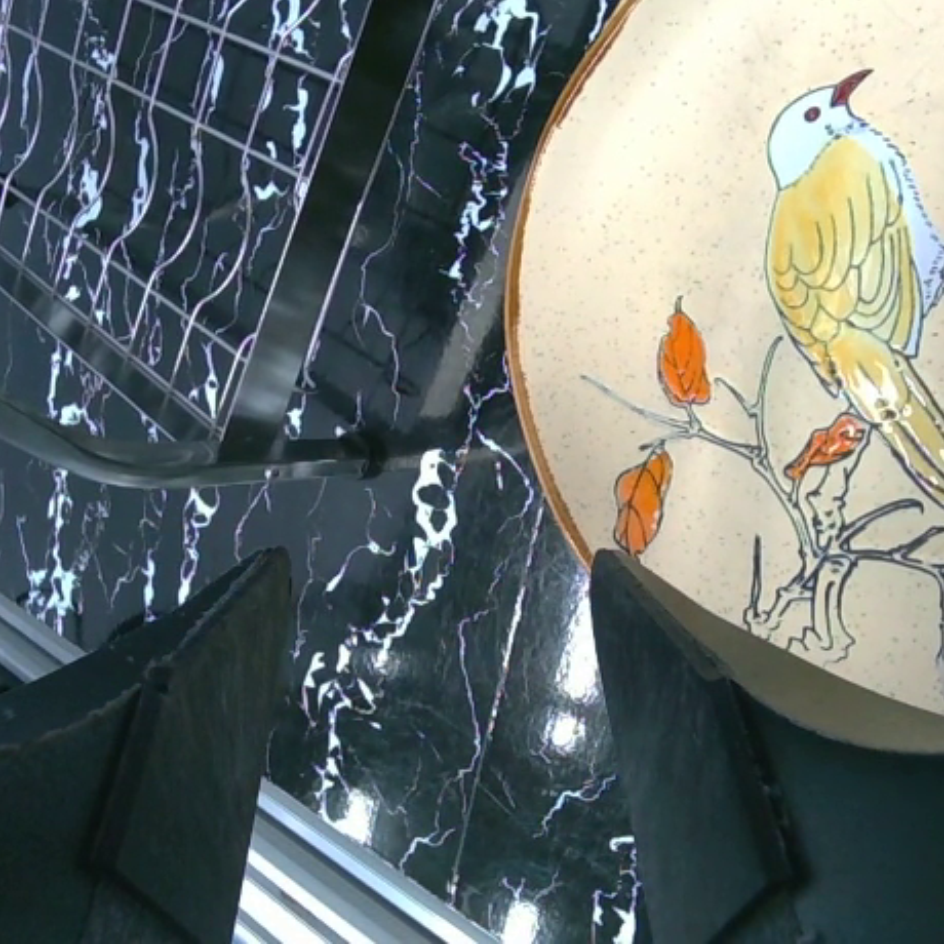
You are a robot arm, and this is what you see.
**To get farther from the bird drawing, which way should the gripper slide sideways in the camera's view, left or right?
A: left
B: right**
A

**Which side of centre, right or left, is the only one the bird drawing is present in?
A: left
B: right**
B

